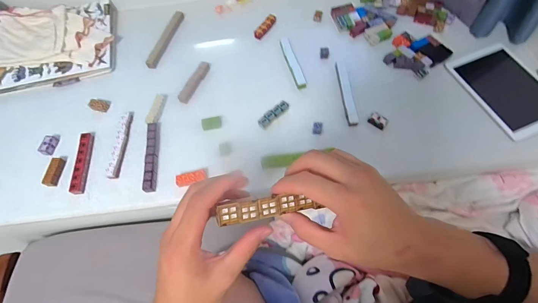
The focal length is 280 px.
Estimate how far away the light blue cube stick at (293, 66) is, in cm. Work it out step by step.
Edges: (282, 38), (303, 88)
Actual span ≈ 13.8 cm
Apparent span = √((303 - 282)² + (88 - 38)²) = 54 px
Depth = focal length · actual span / apparent span = 280 · 13.8 / 54 = 71.6 cm
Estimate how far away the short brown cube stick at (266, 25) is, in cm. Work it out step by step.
Edges: (275, 15), (255, 38)
Actual span ≈ 8.3 cm
Apparent span = √((275 - 255)² + (38 - 15)²) = 30 px
Depth = focal length · actual span / apparent span = 280 · 8.3 / 30 = 77.5 cm
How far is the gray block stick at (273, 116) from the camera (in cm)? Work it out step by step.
Edges: (259, 126), (287, 102)
Actual span ≈ 8.6 cm
Apparent span = √((287 - 259)² + (126 - 102)²) = 37 px
Depth = focal length · actual span / apparent span = 280 · 8.6 / 37 = 65.1 cm
